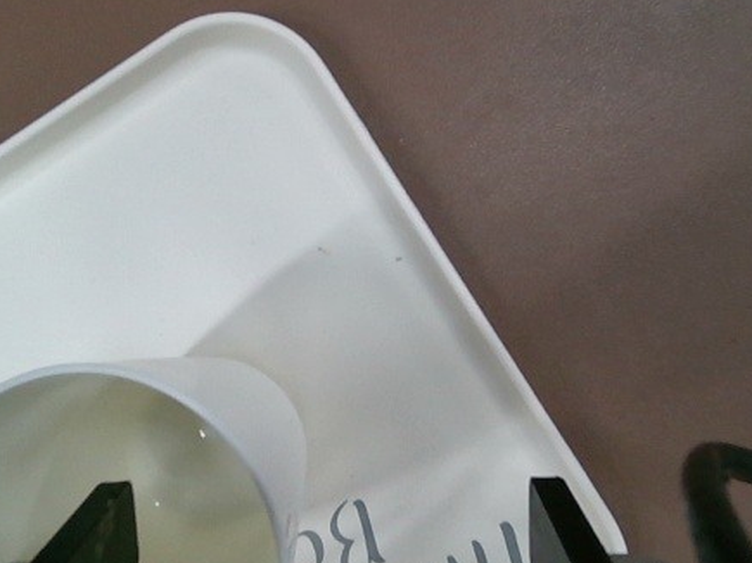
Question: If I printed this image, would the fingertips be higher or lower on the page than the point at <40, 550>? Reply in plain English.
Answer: In the image, the fingertips appear higher than the point at <40, 550>.

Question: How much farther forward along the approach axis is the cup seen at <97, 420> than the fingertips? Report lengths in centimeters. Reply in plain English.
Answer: The approach-axis offset between the TCP and the cup seen at <97, 420> is 2 centimeters.

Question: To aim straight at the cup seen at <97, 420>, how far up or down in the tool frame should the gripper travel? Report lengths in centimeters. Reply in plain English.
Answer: Viewed through the wrist-mounted camera, the cup seen at <97, 420> is displaced vertically from the gripper's boresight by 1 centimeter up.

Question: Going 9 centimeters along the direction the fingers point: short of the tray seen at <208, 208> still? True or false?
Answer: False.

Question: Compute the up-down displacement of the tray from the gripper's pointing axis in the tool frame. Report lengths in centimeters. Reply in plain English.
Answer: Viewed through the wrist-mounted camera, the tray is displaced vertically from the gripper's boresight by 7 centimeters up.

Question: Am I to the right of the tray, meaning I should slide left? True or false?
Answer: True.

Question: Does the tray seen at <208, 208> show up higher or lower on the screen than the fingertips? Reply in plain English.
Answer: The tray seen at <208, 208> is higher in the photo.

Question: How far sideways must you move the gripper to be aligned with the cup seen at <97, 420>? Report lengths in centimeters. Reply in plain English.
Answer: The side offset from the fingertips to the cup seen at <97, 420> works out to 7 centimeters left.

